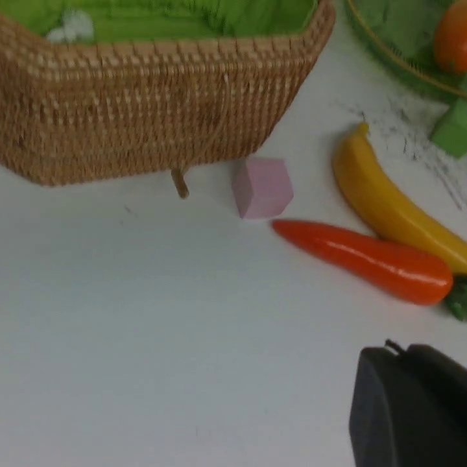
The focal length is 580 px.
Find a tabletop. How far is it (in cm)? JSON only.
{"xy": [9, 336], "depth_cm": 40.2}
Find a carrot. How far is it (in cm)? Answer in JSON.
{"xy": [366, 259], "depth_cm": 46.8}
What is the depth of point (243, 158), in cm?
52.8
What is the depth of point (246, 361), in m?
0.436
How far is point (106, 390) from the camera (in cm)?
40.0
